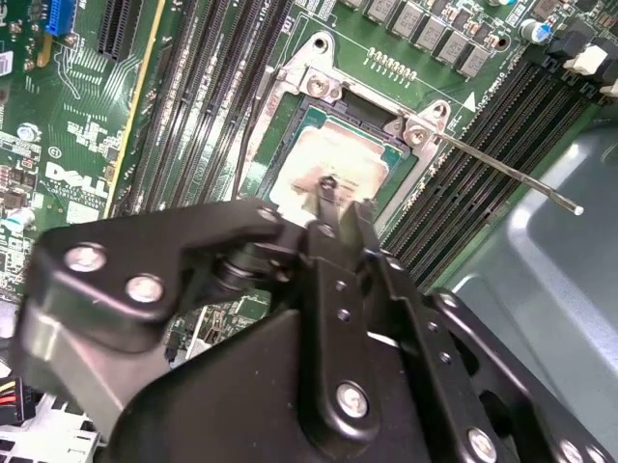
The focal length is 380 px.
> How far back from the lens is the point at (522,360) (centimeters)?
15.5 cm
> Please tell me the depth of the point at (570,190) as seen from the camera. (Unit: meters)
0.169 m
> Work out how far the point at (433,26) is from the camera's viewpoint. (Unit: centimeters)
13.4 cm
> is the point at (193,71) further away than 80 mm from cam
yes
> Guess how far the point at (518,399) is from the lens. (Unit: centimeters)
9.4 cm
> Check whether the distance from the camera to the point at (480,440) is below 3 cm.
no
